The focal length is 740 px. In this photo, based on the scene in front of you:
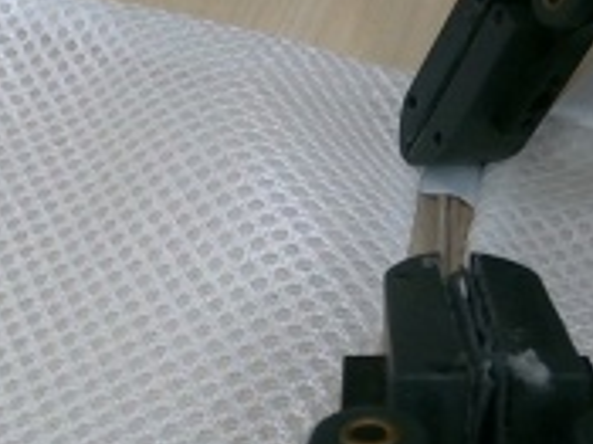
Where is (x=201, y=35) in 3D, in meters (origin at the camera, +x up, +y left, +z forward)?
(0.042, 0.021, 0.175)

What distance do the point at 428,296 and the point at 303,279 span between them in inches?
2.32

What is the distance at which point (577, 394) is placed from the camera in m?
0.07

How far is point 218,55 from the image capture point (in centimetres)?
17.2

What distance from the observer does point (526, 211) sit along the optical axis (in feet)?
0.49

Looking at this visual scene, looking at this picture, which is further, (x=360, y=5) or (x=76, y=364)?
(x=360, y=5)

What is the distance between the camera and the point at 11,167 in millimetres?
166

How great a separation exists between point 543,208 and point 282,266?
0.06 metres

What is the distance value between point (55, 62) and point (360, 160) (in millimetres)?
73

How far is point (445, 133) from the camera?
0.14m

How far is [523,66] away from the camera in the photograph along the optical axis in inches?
5.24

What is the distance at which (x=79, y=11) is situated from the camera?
0.596 feet

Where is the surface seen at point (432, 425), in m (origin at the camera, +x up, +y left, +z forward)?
(-0.021, -0.014, 0.075)

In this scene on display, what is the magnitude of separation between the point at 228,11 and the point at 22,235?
78 millimetres

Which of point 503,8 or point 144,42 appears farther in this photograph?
point 144,42

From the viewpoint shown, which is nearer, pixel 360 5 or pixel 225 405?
pixel 225 405

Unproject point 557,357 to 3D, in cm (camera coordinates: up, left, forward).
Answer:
(-1.4, -2.7, 7.3)

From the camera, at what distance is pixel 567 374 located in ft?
0.23

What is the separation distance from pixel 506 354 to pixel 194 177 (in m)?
0.10

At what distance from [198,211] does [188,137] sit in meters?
0.02

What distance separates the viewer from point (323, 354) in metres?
0.14
